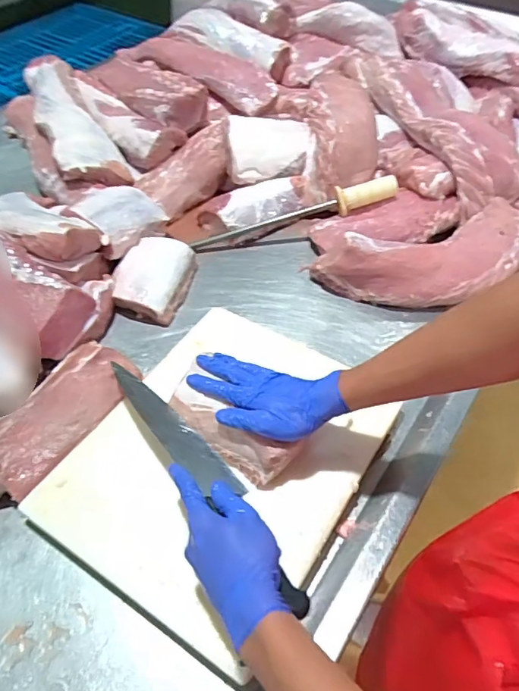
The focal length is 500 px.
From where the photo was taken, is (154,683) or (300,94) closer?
(154,683)

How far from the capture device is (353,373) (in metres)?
0.515

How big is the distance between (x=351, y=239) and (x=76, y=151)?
51.3 centimetres

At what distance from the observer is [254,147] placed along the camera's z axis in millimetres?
905

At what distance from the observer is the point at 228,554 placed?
41.6 centimetres

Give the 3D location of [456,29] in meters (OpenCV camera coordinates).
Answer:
(0.425, -0.681, 1.083)

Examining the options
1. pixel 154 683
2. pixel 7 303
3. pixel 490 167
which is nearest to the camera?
pixel 154 683

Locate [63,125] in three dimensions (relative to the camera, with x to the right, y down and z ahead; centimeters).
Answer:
(-36.5, -41.0, 93.4)

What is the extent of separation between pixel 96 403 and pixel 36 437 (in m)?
0.079

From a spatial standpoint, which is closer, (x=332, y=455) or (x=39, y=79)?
(x=332, y=455)

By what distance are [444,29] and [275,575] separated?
117.4 centimetres

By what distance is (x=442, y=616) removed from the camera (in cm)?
50.4

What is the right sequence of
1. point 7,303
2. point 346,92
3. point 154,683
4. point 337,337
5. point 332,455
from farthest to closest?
point 346,92 > point 337,337 > point 7,303 > point 332,455 > point 154,683

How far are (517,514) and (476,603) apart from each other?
0.088 metres

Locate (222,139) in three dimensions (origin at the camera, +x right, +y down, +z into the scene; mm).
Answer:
(-68, -381, 925)

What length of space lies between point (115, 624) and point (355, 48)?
3.894ft

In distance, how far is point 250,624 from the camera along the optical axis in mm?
372

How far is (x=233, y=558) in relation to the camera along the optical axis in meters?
0.411

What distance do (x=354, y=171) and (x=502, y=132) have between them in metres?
0.268

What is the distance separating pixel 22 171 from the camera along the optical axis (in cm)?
102.3

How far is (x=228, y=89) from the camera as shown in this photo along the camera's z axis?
3.160ft

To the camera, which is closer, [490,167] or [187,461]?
[187,461]

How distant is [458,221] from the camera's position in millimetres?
861
